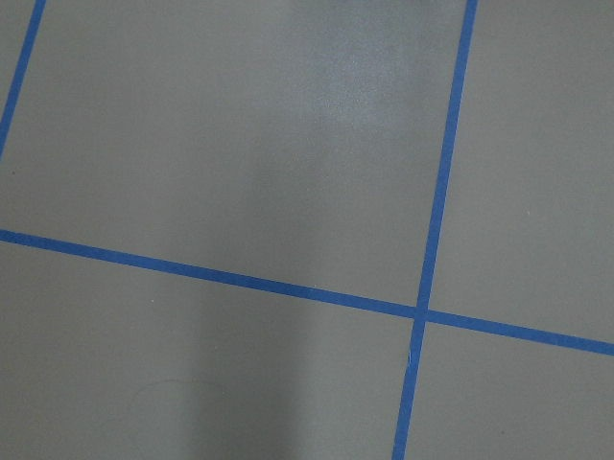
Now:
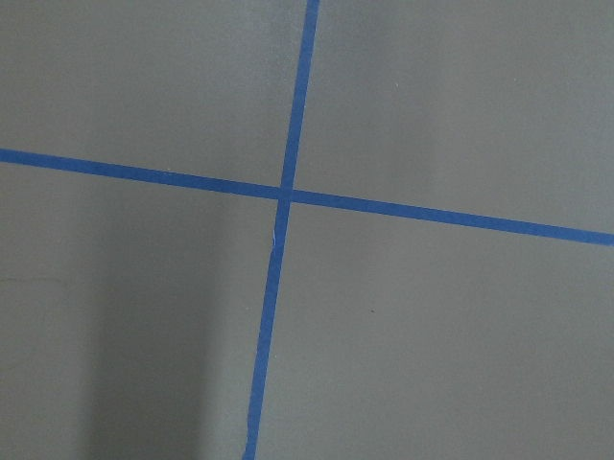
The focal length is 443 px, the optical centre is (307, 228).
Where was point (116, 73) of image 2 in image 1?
[273, 198]
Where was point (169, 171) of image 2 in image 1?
[315, 288]
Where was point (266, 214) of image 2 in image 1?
[402, 332]
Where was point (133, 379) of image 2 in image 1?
out of view
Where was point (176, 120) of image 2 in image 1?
[323, 241]
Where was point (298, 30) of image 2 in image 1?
[436, 161]
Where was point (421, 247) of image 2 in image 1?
[552, 372]
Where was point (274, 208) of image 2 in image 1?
[410, 327]
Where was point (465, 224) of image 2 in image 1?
[596, 351]
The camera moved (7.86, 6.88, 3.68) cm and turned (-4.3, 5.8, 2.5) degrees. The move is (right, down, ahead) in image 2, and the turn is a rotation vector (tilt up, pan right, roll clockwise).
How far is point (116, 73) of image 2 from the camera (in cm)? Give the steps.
In image 1: (273, 198)
Lens distortion: small
Without the rotation = (273, 198) rotated by (4.3, -5.8, -2.5) degrees = (225, 166)
Disparity in x = 225 - 116 = 109 px
Pixels from centre = 225 - 307 = -82 px
Depth = (focal length · move right - pixels from centre · move ahead) / disparity = (443 · 7.86 - (-82) · 3.68) / 109 = (3481.98 - (-301.76)) / 109 = 3783.74 / 109 = 34.7 cm
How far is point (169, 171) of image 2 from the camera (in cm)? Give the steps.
In image 1: (315, 288)
Lens distortion: small
Without the rotation = (315, 288) rotated by (4.3, -5.8, -2.5) degrees = (272, 255)
Disparity in x = 272 - 169 = 103 px
Pixels from centre = 272 - 307 = -35 px
Depth = (focal length · move right - pixels from centre · move ahead) / disparity = (443 · 7.86 - (-35) · 3.68) / 103 = (3481.98 - (-128.8)) / 103 = 3610.78 / 103 = 35.1 cm
